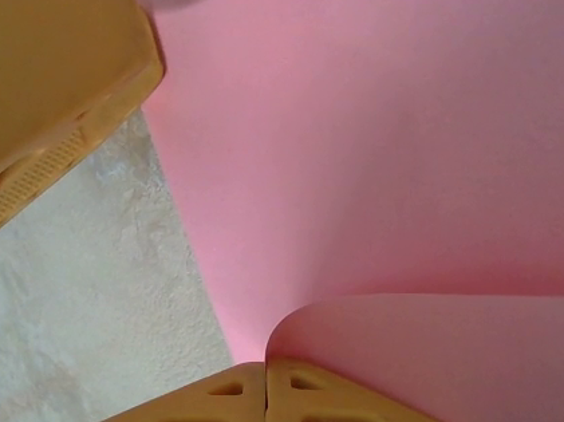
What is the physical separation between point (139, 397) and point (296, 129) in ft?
0.390

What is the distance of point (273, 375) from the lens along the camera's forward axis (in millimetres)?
84

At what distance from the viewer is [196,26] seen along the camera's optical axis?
0.090 metres

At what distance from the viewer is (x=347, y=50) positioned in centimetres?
7.1

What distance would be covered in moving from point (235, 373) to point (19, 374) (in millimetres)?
236

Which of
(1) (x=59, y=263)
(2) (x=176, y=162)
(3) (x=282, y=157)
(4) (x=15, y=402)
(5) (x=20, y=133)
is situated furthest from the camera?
(4) (x=15, y=402)

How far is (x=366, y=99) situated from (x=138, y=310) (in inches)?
3.88

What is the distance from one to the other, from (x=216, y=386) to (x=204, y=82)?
0.052 meters

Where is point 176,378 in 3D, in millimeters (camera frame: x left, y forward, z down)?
(29, 143, 45)

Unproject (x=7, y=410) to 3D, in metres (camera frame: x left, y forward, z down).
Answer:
(0.175, 0.333, 0.127)

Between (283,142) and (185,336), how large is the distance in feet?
0.218

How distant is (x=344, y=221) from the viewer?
8.3 cm

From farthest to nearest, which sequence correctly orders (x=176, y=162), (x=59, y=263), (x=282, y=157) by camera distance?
(x=59, y=263)
(x=176, y=162)
(x=282, y=157)

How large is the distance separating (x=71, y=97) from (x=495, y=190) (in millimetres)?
55

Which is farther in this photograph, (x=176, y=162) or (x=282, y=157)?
(x=176, y=162)

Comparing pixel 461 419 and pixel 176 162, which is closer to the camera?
pixel 461 419

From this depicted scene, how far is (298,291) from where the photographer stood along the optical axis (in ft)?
0.315

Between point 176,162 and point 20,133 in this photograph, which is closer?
point 20,133

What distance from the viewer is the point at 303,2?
7.3 centimetres

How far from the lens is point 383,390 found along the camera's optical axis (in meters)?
0.082

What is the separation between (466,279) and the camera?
7.2 centimetres

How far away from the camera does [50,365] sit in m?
0.225

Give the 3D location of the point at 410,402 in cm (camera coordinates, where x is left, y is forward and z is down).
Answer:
(-1.9, 7.9, 2.8)
